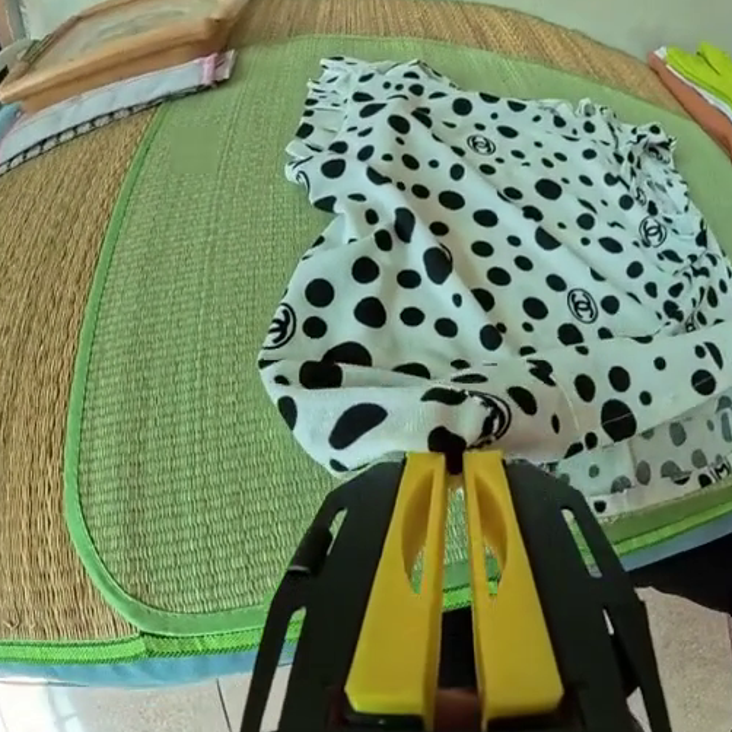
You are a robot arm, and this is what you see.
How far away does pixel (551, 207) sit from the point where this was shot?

35.2 cm

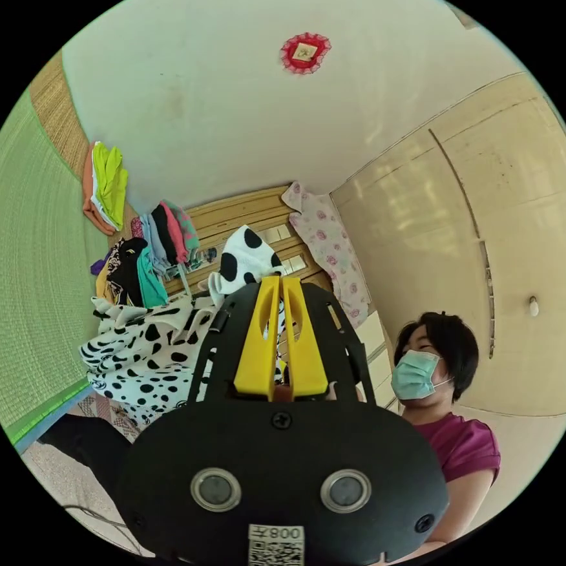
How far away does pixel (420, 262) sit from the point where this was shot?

172.2 cm

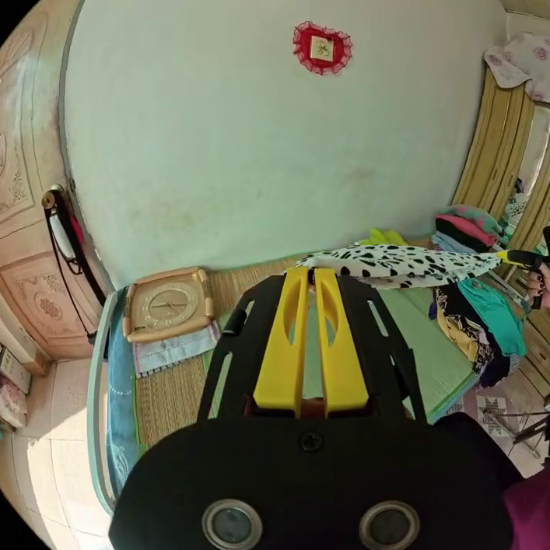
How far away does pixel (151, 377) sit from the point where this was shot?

58.8 cm

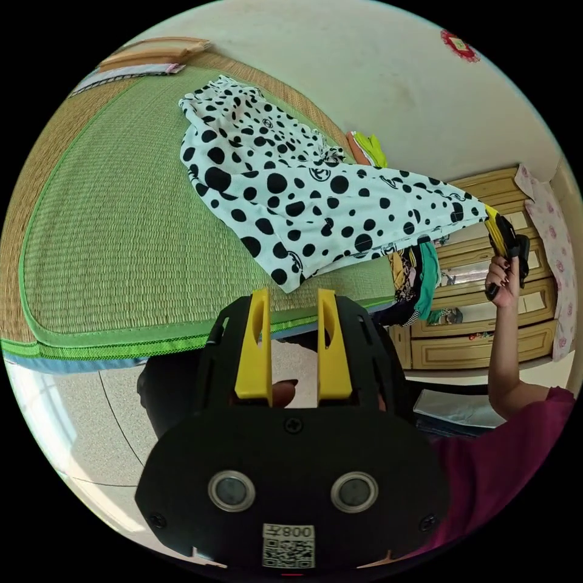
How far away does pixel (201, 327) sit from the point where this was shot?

14.0 cm

